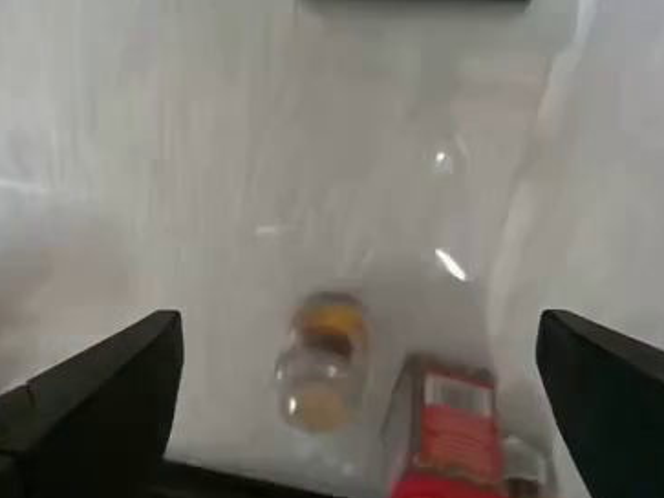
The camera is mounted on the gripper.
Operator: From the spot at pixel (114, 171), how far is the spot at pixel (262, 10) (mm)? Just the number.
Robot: 102
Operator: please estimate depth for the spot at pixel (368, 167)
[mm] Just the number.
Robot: 248
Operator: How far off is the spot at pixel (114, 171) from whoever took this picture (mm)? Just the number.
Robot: 267
